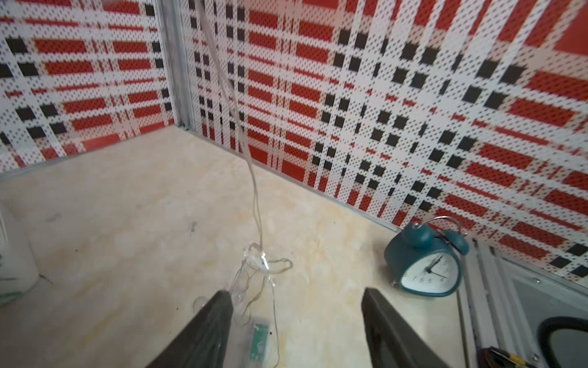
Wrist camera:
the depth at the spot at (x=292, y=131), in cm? 49.6 cm.
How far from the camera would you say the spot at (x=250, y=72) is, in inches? 18.8 in.
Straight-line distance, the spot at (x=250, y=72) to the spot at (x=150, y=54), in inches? 10.0 in.
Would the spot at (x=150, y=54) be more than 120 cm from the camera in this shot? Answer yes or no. No.
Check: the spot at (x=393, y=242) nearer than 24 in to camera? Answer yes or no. Yes.
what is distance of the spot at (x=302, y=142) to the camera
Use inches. 19.6 in.
